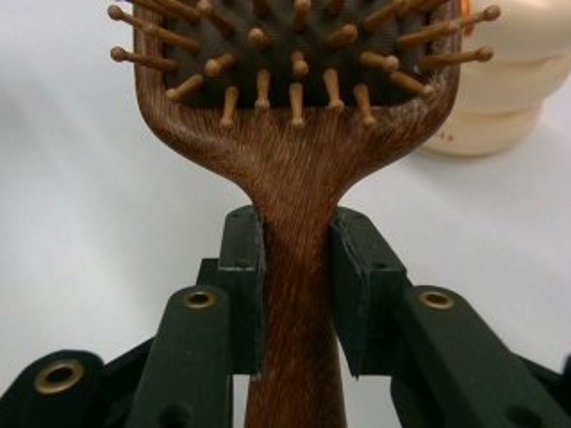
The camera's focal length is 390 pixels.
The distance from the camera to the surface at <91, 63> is 32.1 cm.
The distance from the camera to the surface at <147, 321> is 18.3 cm.
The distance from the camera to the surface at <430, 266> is 20.8 cm.
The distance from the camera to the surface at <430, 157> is 26.0 cm.
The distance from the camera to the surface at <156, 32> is 7.5 cm.
